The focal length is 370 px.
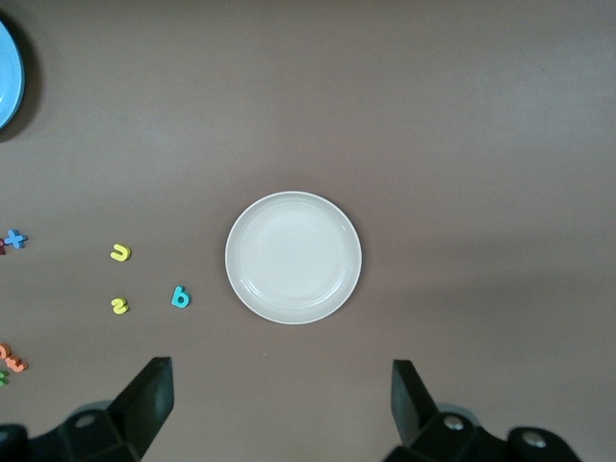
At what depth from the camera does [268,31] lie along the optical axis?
520 millimetres

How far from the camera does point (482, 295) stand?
0.569 meters

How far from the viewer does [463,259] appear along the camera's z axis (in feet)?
1.840

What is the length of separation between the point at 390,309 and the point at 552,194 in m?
0.293

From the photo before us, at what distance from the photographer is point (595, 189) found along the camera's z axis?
21.24 inches

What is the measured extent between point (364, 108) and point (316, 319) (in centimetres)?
31.7

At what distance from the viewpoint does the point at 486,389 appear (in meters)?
0.591

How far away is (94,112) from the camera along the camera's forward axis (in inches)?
21.42

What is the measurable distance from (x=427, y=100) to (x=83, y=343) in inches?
25.76

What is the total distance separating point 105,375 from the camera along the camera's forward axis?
1.995 ft

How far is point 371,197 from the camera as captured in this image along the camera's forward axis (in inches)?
21.67

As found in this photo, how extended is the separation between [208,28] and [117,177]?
0.835 feet

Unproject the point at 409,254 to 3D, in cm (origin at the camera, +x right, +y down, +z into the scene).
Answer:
(14.9, 3.3, 56.2)

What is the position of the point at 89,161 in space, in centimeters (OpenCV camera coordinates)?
(-33.2, -10.7, 55.5)

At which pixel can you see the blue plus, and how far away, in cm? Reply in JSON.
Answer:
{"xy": [14, 239], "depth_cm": 57.1}

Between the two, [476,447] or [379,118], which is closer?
[476,447]

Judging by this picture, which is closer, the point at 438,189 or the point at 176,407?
the point at 438,189
